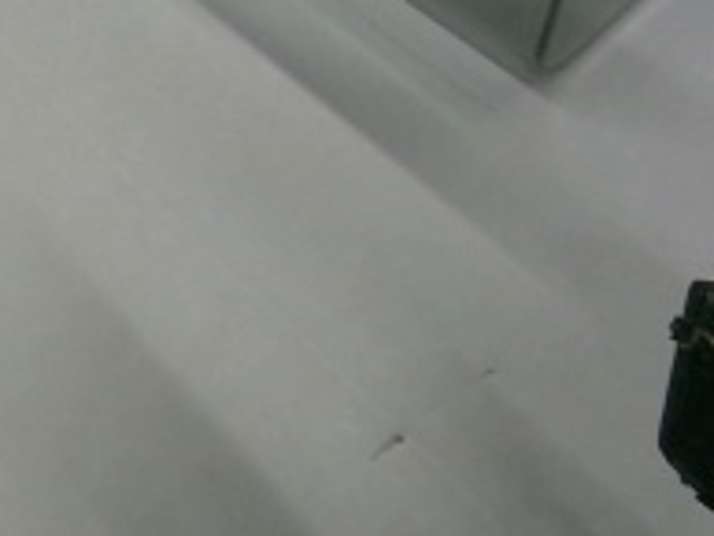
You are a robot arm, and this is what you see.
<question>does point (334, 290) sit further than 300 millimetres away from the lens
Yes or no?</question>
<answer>no</answer>
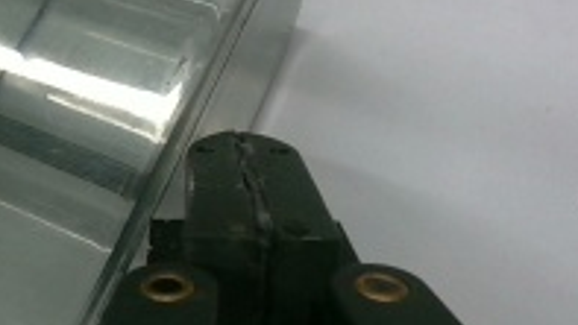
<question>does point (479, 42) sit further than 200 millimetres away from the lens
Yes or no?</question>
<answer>no</answer>
